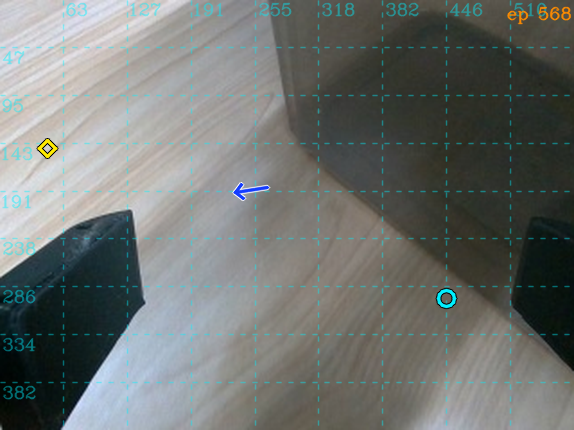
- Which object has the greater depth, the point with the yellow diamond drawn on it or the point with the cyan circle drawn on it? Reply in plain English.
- Between the point with the cyan circle drawn on it and the point with the yellow diamond drawn on it, the one that lies farther from the camera is the point with the yellow diamond drawn on it.
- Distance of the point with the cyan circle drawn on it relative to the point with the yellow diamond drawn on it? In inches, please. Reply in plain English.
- Measured in 3D, the distance from the point with the yellow diamond drawn on it to the point with the cyan circle drawn on it is 7.1in.
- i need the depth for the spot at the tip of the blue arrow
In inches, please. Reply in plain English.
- In camera coordinates, the spot at the tip of the blue arrow has a depth of 6.5in.
